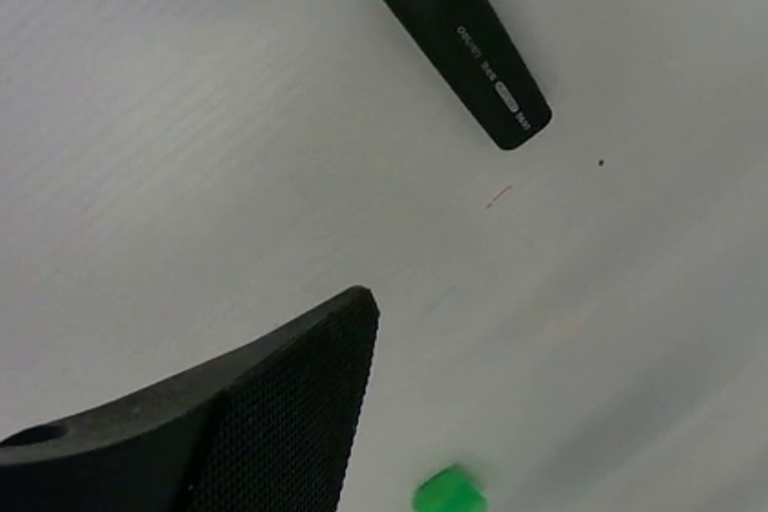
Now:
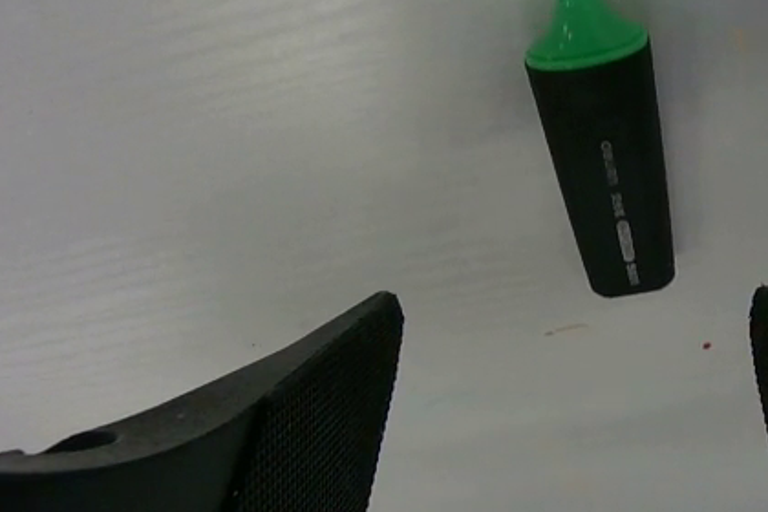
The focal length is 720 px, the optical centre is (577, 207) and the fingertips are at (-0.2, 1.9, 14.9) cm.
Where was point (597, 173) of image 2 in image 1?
[464, 53]
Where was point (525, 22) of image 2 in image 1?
out of view
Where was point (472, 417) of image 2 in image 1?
[465, 305]
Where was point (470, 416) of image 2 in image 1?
[463, 305]
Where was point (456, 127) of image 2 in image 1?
[351, 69]
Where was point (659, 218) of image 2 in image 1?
[520, 68]
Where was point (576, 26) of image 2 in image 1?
out of view
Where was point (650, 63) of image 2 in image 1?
out of view
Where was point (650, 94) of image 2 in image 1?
out of view
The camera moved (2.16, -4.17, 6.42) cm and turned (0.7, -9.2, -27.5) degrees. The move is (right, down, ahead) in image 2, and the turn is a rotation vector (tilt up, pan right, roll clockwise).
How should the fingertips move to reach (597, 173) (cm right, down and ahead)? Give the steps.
Match in image 1: (464, 53)
Lens distortion: small
Without the rotation = (464, 53) rotated by (-0.7, 9.2, 27.5) degrees = (657, 55)
Shift in y = 55 - 173 = -118 px
Pixels from centre = 55 - 207 = -152 px
Depth = (focal length * move down - pixels from centre * move ahead) / shift = (720 * (-4.17) - (-152) * 6.42) / (-118) = (-3002.4 - (-975.84)) / (-118) = -2026.56 / (-118) = 17.2 cm
Right of the camera = (x - centre x) * depth / focal length = (597 - 577) * 17.2 / 720 = 0.5 cm
Down from the camera = (y - centre y) * depth / focal length = (173 - 207) * 17.2 / 720 = -0.8 cm
From the fingertips = (right, down, depth) - fingertips = (0.5, -0.8, 17.2) - (-0.2, 1.9, 14.9) = (0.7, -2.7, 2.3) cm
Would the fingertips close on that exact spot? no
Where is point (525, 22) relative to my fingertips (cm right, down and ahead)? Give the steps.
Match in image 1: out of view, so can't triangulate
Depth by eye ~ 16.2 cm
Right of the camera = (x - centre x) * depth / focal length = (525 - 577) * 16.2 / 720 = -1.2 cm
Down from the camera = (y - centre y) * depth / focal length = (22 - 207) * 16.2 / 720 = -4.2 cm
From the fingertips = (right, down, depth) - fingertips = (-1.2, -4.2, 16.2) - (-0.2, 1.9, 14.9) = (-1.0, -6.1, 1.3) cm
Would the fingertips close on that exact spot? no
